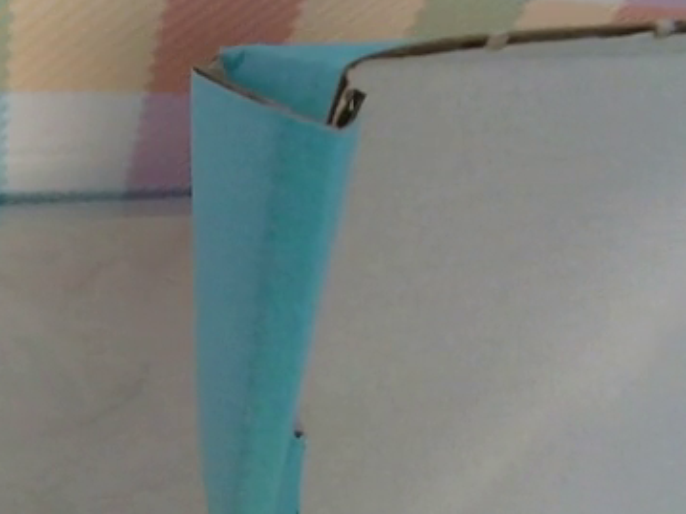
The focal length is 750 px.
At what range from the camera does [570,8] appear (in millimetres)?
592

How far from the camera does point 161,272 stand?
0.50 meters

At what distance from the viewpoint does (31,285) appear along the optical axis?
1.479 ft

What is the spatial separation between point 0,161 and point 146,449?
0.22m

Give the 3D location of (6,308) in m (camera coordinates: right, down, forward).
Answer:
(-0.205, 0.030, 0.434)

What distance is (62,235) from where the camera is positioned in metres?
0.48

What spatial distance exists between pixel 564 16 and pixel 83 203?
376mm

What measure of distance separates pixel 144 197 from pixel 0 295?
14.3 centimetres

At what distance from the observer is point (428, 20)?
542mm

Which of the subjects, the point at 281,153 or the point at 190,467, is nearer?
the point at 281,153

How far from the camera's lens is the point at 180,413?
43.4 centimetres

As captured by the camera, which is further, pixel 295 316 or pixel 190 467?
pixel 190 467

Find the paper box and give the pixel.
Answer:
(583, 337)

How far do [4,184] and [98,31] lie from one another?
132 millimetres

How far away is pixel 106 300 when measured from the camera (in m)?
0.47

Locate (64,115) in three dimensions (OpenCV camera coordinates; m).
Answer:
(-0.178, -0.091, 0.471)

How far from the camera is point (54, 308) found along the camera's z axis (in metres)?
0.45
